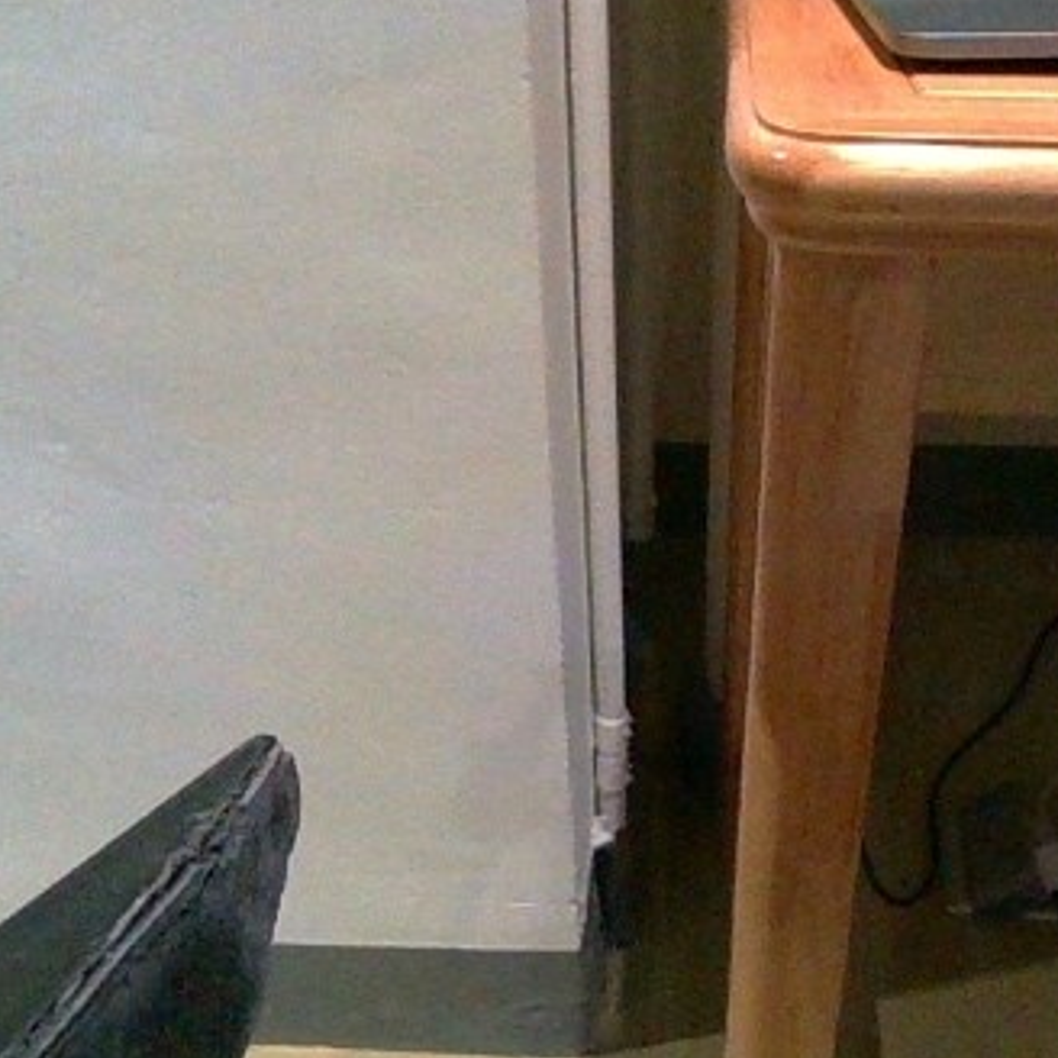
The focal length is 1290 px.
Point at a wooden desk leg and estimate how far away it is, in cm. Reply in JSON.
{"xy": [840, 314], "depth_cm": 31.7}
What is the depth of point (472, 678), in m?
0.769
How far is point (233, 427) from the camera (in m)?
0.670
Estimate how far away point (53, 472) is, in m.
0.680
